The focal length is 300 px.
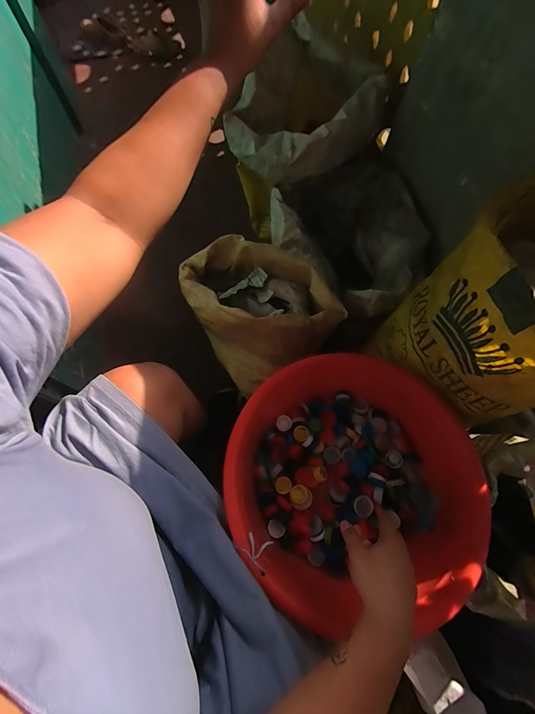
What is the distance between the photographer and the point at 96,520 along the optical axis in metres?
0.23

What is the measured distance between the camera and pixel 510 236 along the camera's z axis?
1.583 feet

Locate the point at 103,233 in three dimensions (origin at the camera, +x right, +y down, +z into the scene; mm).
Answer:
(-149, -113, 273)

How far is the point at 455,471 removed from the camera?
19.59 inches

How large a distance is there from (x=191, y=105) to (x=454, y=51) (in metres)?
0.63

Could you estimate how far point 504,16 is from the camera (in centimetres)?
48.4

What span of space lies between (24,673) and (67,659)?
2.6 cm

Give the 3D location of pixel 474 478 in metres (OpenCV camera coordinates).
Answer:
(0.325, 0.191, 0.468)

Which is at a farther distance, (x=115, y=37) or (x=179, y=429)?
(x=115, y=37)

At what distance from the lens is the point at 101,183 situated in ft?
0.89

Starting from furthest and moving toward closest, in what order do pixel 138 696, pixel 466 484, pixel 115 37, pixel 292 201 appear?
pixel 115 37, pixel 292 201, pixel 466 484, pixel 138 696

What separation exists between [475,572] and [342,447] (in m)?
0.25

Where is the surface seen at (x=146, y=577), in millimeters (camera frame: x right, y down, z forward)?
(-107, 193, 262)

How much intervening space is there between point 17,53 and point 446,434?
153.2 centimetres

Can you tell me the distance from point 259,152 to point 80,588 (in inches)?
34.90

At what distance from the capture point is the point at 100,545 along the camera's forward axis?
8.92 inches

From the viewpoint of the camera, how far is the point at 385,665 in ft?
0.89

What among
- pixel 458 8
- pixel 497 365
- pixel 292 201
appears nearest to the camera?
pixel 497 365

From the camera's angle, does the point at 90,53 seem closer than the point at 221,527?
No

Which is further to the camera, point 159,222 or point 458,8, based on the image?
point 458,8

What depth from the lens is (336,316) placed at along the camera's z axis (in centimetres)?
65.3

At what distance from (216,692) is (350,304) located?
0.68 metres

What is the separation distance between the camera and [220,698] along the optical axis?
0.32 m
